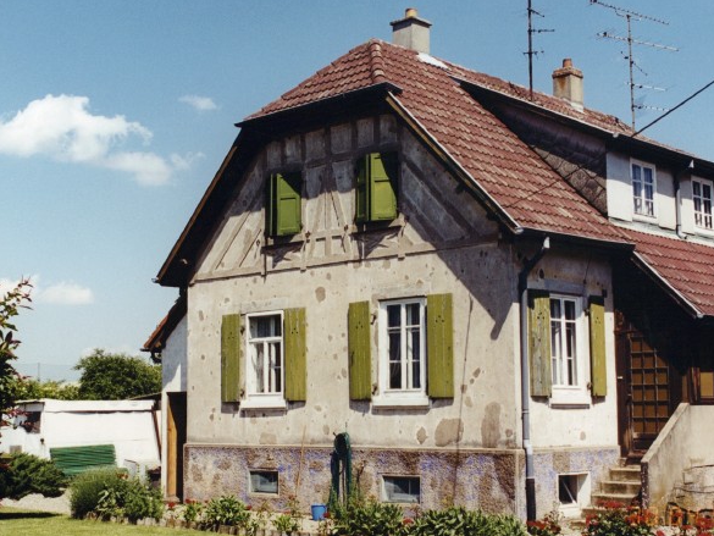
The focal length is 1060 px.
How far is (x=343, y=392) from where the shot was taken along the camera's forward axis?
1924 cm

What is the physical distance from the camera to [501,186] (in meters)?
17.7

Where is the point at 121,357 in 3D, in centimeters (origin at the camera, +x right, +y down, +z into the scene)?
(-872, 330, 3953)

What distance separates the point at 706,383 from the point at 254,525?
832 cm

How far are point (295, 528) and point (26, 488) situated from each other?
7.75 m

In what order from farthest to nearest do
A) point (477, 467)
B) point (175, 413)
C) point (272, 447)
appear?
point (175, 413) → point (272, 447) → point (477, 467)

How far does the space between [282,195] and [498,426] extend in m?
6.51

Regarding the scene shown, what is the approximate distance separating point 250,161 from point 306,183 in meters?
1.76

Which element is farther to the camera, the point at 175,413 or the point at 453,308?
the point at 175,413

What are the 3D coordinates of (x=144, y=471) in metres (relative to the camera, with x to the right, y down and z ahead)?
(-4.62, 4.44, 23.22)

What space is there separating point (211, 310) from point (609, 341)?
321 inches

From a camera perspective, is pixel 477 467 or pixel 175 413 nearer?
pixel 477 467

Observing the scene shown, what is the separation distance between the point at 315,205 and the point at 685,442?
7.94 m

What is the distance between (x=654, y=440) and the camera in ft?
59.8

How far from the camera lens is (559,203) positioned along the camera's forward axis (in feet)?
61.6

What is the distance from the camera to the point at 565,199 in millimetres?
19163

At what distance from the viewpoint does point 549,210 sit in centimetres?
1811

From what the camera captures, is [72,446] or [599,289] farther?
[72,446]

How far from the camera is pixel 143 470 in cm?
2364

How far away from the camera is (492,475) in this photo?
1677 centimetres

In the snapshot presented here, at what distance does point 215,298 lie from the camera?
72.3 feet

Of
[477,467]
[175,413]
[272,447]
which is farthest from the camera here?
[175,413]

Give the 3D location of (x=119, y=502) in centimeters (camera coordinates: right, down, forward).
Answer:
(-424, 418, 1902)
